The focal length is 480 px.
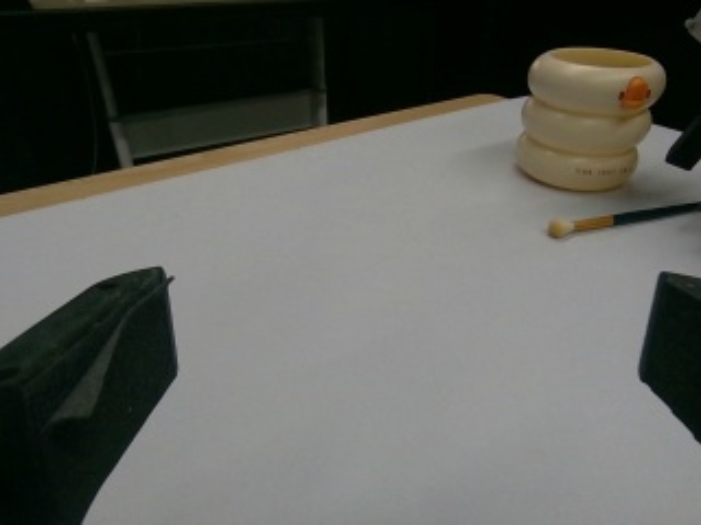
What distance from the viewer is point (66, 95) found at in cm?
151.5

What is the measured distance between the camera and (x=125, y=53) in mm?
1460

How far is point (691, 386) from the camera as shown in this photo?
77 mm

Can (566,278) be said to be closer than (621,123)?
Yes

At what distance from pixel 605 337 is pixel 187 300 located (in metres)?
0.237

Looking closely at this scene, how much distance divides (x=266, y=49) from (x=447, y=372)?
1.707m

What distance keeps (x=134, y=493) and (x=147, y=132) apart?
1658 millimetres

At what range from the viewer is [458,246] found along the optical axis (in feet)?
1.089

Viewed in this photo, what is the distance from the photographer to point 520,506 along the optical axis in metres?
0.177

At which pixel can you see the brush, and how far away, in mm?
[618,222], 350 mm

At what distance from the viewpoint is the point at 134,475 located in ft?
0.619

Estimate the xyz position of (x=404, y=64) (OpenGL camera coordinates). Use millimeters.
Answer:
(186, 686, -1640)

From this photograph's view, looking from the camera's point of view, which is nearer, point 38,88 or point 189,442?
point 189,442

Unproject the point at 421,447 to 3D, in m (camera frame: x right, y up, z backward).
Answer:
(0.030, -0.078, -0.199)

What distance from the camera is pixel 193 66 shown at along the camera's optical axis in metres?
1.613

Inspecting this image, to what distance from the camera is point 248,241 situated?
0.339 metres

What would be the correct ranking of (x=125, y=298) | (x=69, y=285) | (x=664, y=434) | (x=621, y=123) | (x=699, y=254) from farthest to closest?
(x=621, y=123)
(x=699, y=254)
(x=69, y=285)
(x=664, y=434)
(x=125, y=298)

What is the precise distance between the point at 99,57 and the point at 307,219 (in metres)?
1.400
